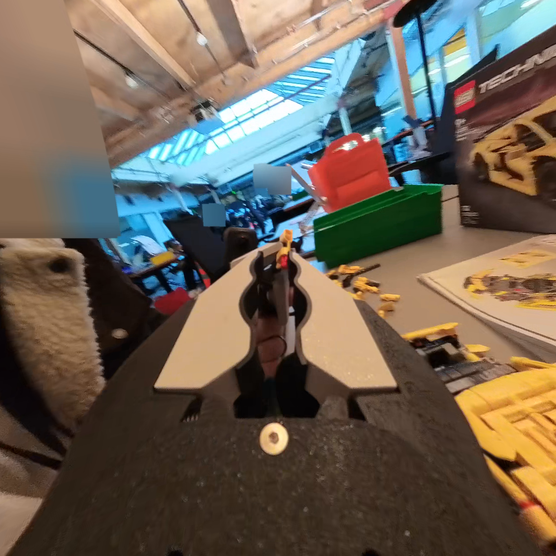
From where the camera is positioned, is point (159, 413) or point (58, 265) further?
point (58, 265)

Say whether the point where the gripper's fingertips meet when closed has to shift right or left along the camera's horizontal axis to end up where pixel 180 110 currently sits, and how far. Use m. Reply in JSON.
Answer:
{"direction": "left", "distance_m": 1.896}

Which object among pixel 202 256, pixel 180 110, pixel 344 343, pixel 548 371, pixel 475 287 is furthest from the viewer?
pixel 180 110

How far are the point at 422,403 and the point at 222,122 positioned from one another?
569.8 centimetres

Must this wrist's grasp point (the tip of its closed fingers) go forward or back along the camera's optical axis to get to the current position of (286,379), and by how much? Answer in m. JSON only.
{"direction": "forward", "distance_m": 0.090}

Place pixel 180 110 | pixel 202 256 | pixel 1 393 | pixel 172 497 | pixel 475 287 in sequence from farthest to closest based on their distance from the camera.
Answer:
pixel 180 110 → pixel 202 256 → pixel 475 287 → pixel 1 393 → pixel 172 497

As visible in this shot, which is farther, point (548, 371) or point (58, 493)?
point (548, 371)

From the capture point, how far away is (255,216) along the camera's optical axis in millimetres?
3193

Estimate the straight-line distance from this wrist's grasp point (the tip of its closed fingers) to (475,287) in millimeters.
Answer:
307

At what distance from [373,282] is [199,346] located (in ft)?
1.32

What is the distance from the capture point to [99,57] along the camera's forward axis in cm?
312.5

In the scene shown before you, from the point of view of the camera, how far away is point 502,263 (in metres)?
0.33

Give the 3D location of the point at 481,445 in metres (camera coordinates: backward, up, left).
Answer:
(-0.110, -0.079, -0.096)

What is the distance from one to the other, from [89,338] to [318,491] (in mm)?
232

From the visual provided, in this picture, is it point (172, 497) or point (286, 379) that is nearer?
point (172, 497)

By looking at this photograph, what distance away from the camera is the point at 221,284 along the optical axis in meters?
0.10

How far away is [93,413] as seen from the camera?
0.191 ft

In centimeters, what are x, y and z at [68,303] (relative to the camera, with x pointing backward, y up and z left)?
(-19.0, -2.1, 17.1)

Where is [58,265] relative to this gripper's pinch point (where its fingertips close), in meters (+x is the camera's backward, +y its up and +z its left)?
(-0.033, -0.005, 0.174)

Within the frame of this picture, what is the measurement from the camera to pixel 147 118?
4583 mm

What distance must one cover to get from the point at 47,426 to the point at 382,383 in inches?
10.72

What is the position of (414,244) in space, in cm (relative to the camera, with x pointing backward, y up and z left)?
(-51.8, 7.5, -30.3)

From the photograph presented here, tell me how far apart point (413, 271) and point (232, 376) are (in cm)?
43.3

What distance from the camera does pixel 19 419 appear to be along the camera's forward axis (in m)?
0.18

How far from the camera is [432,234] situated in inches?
20.60

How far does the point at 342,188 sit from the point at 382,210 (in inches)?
22.81

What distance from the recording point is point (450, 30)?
4.25 m
